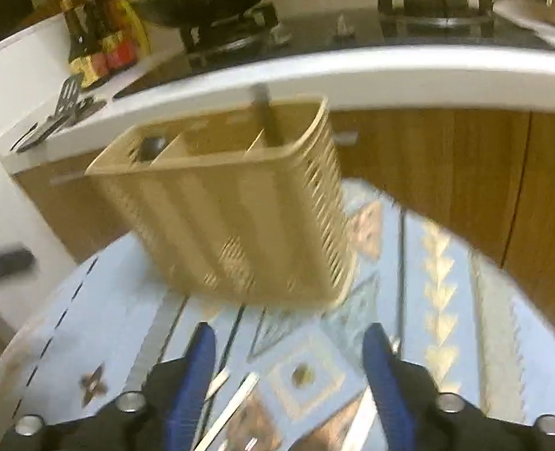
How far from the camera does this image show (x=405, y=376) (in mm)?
86

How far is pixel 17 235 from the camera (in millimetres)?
701

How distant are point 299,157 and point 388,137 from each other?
28.6 centimetres

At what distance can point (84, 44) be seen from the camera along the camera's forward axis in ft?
2.479

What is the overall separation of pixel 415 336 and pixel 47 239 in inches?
34.88

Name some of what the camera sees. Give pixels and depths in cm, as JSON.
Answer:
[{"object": "black hob", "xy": [352, 31], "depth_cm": 47.0}, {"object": "black ladle", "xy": [150, 148], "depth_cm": 30.2}, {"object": "blue patterned cloth", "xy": [440, 288], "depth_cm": 25.9}, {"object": "spatula", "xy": [68, 101], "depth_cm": 53.8}, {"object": "dark utensil handle", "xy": [261, 107], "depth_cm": 24.6}, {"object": "white counter", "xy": [410, 66], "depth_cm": 35.1}]

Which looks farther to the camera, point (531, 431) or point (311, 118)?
point (311, 118)

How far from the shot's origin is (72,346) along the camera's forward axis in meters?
0.323

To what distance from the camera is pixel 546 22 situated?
1.586 feet

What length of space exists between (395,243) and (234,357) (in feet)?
0.551

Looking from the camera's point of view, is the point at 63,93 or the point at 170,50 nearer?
the point at 63,93

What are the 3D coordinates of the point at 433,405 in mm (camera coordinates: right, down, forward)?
(37, 42, 71)

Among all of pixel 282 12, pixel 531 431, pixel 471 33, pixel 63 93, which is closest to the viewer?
pixel 531 431

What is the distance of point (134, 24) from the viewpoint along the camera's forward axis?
3.023ft

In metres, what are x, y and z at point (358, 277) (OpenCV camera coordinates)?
(0.067, 0.043, 0.292)

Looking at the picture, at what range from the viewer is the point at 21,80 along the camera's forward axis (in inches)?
26.78

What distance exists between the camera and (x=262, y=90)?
417mm

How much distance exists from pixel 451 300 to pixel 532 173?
0.970 ft
